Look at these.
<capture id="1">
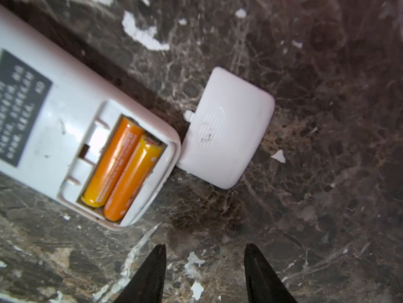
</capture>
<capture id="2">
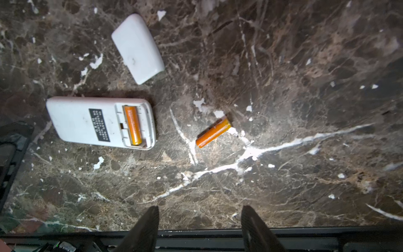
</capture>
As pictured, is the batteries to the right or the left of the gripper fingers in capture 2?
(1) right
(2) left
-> (2) left
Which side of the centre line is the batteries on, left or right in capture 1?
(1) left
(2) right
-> (1) left
